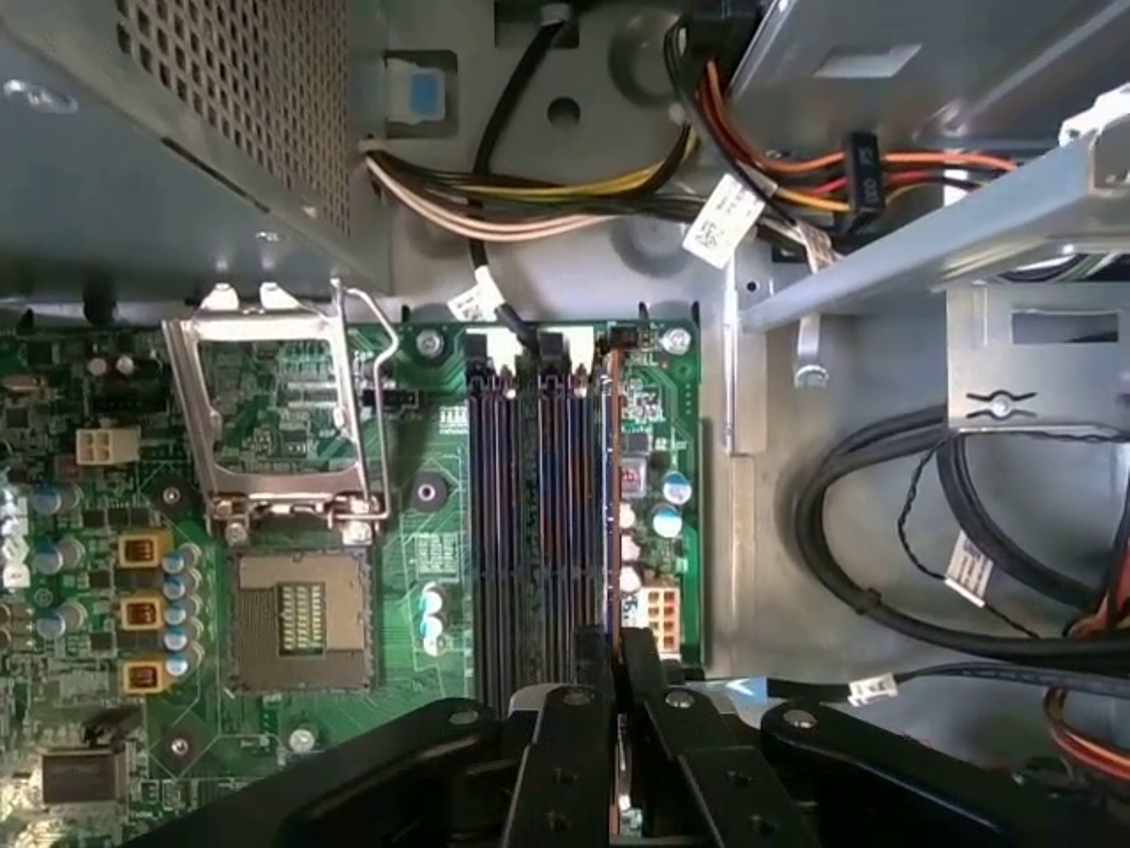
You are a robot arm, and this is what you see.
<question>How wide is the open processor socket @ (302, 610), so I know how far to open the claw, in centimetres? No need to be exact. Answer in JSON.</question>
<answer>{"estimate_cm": 4}</answer>
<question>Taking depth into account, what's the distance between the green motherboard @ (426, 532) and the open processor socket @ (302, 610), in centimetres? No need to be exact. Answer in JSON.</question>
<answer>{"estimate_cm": 4}</answer>
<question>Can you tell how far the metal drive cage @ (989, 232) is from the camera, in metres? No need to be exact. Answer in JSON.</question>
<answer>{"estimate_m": 0.09}</answer>
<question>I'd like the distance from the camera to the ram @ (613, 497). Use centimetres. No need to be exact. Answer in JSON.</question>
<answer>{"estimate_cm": 20}</answer>
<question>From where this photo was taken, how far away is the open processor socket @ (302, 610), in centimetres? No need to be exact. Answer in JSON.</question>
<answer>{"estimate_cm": 21}</answer>
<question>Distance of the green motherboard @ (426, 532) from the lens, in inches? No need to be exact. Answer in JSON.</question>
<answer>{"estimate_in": 8}</answer>
